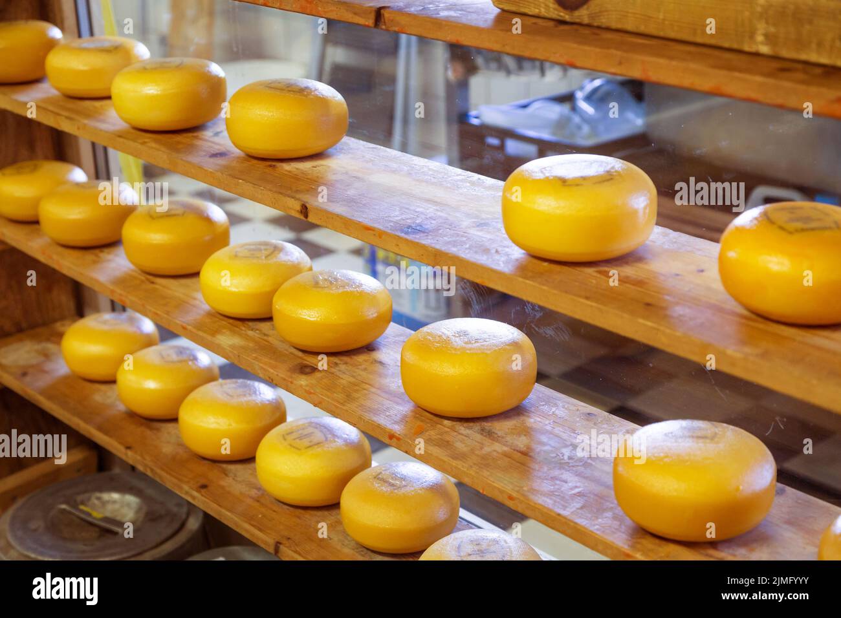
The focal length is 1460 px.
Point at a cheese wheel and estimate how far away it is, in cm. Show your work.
Location: (694, 479)
Endpoints: (613, 476), (774, 484)
Size in pixels = √((774 − 613)² + (484 − 476)²) = 161 px
Actual size ≈ 24.3 cm
Distance from the camera = focal length × actual size / size in pixels = 1460 × 24.3 / 161 = 220.4 cm
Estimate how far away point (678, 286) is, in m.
2.167
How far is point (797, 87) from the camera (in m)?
1.886
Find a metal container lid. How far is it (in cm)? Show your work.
Location: (95, 519)
Endpoints: (8, 529), (187, 509)
Size in pixels = √((187 − 8)² + (529 − 509)²) = 180 px
Actual size ≈ 41.2 cm
Distance from the camera = focal length × actual size / size in pixels = 1460 × 41.2 / 180 = 334.2 cm
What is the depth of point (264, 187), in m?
2.496
